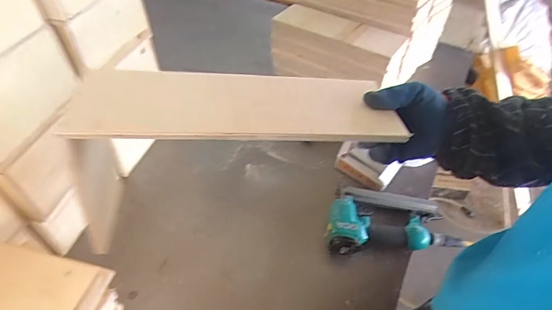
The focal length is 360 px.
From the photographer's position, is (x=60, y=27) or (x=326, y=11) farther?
(x=326, y=11)

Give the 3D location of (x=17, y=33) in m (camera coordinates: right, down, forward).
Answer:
(-0.375, -0.177, 0.524)

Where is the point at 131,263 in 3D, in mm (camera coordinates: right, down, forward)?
(-270, 203, 681)

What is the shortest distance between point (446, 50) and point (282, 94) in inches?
39.32

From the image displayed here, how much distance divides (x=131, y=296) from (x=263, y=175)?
352 mm

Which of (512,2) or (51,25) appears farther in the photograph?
(512,2)

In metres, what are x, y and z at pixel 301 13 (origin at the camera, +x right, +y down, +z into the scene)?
(0.069, -0.377, 0.961)

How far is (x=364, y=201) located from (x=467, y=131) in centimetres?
34.8

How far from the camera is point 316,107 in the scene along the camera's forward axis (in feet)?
1.60

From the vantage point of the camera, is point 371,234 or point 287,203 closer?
point 371,234

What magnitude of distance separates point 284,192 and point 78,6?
1.703 feet

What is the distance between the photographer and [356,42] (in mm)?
928

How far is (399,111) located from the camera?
42.7 centimetres

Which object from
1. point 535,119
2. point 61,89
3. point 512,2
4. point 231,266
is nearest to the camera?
point 535,119

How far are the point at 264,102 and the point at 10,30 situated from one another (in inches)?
14.96

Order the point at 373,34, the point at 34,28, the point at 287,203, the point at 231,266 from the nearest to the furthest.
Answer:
the point at 34,28 → the point at 231,266 → the point at 287,203 → the point at 373,34

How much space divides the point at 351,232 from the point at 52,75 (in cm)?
57.4

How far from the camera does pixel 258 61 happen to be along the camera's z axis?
47.56 inches

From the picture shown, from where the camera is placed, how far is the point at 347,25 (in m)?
0.96

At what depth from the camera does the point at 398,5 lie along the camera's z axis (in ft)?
2.99

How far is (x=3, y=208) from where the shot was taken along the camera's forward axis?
0.56 m

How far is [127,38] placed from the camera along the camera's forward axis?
2.332 ft

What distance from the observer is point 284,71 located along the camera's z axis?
42.22 inches
